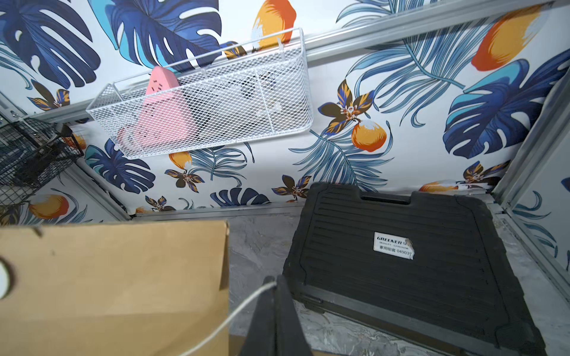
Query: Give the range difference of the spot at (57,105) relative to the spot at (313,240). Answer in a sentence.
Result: The range offset of the spot at (57,105) beyond the spot at (313,240) is 0.072 meters.
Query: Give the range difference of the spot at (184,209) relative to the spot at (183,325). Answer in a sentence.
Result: The range offset of the spot at (184,209) beyond the spot at (183,325) is 0.660 meters.
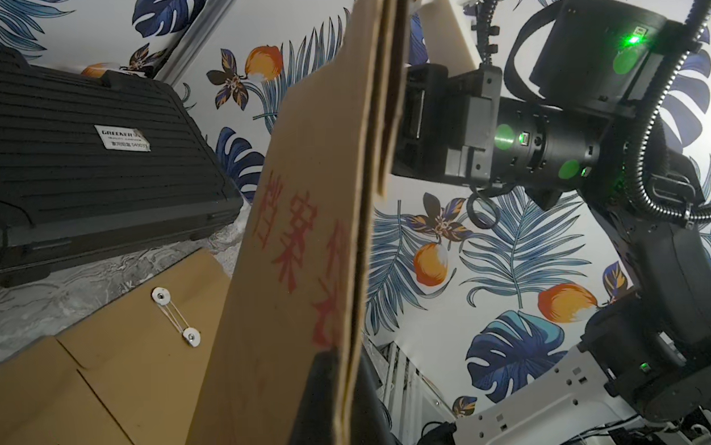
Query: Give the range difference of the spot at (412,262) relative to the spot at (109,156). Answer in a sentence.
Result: The range offset of the spot at (412,262) beyond the spot at (109,156) is 0.359 meters.
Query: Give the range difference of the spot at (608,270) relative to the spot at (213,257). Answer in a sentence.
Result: The range offset of the spot at (608,270) beyond the spot at (213,257) is 0.120 meters.
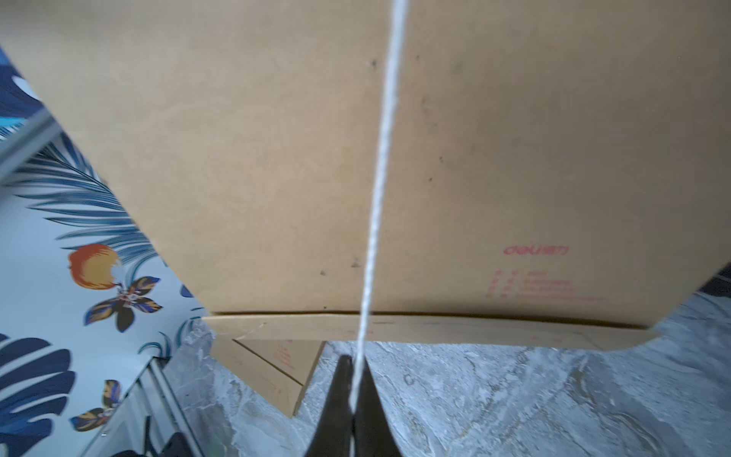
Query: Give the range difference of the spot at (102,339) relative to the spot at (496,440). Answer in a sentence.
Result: The range offset of the spot at (102,339) beyond the spot at (496,440) is 0.225 meters.
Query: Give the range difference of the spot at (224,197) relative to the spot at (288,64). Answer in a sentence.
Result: The range offset of the spot at (224,197) beyond the spot at (288,64) is 0.027 meters.
